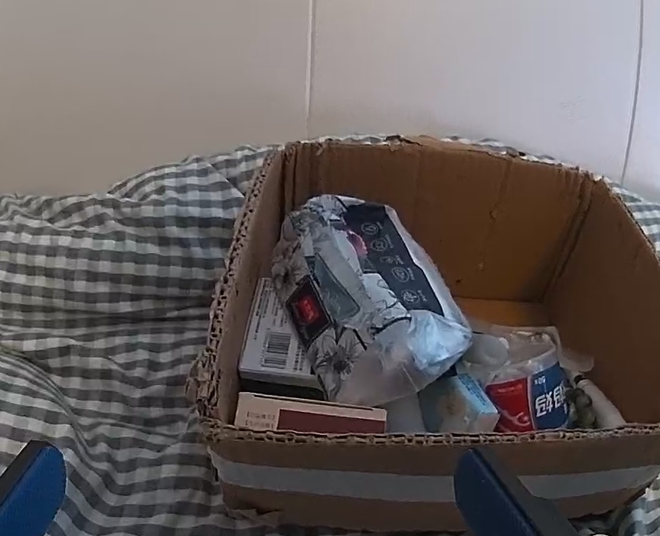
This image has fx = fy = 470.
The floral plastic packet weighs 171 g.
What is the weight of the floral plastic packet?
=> 171 g
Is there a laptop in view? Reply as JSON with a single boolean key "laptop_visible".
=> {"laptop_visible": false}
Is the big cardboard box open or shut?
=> The big cardboard box is open.
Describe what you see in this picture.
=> A cardboard box holding a floral plastic packet, small boxes and other items sits on a gray-and-white checked cloth in front of a pale wall, with your two blue-and-black gripper fingers at the bottom edge.
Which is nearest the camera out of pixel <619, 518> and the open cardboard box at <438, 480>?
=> The open cardboard box at <438, 480> is closest.
